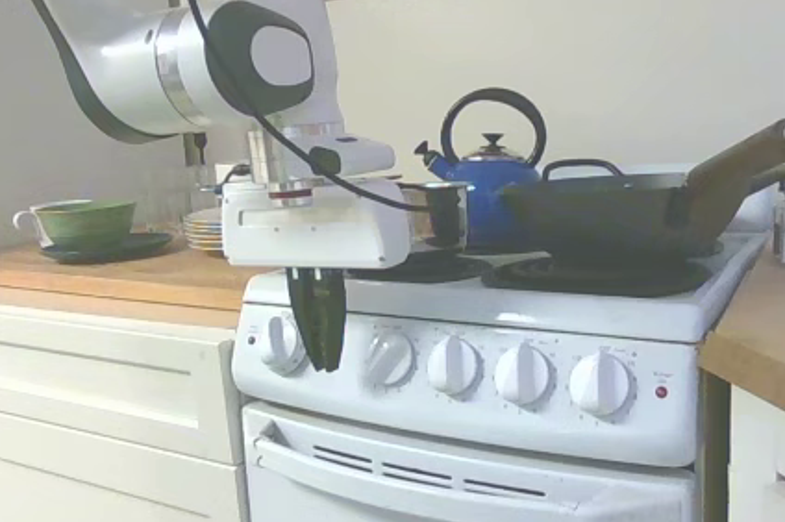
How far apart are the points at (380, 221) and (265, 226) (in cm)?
13.4
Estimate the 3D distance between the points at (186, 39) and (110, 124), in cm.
11.0
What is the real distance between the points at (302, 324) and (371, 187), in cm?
15.9
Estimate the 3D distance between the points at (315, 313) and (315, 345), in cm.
3.1
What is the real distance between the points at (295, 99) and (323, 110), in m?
0.05
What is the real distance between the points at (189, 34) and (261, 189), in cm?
17.8
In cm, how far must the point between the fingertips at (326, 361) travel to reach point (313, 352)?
1.7
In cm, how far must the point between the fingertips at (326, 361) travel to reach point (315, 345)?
2.1
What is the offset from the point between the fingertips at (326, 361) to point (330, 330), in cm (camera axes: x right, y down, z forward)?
0.7, -3.2, -1.7
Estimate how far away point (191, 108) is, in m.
0.54
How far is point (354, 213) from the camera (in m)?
0.62
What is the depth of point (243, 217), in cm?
68.6
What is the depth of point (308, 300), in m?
0.67
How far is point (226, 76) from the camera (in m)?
0.52
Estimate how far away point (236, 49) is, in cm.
52.1
